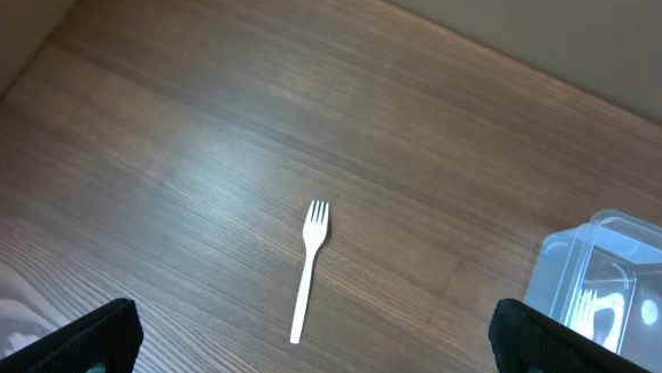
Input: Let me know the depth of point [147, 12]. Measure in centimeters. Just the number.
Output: 53.0
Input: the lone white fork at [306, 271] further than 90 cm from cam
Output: No
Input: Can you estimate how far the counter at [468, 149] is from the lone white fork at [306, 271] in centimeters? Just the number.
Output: 25.8
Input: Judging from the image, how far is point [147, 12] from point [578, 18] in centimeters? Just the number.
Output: 56.2
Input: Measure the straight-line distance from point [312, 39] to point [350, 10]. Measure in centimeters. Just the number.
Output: 7.2
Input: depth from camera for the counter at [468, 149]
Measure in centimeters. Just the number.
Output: 48.6
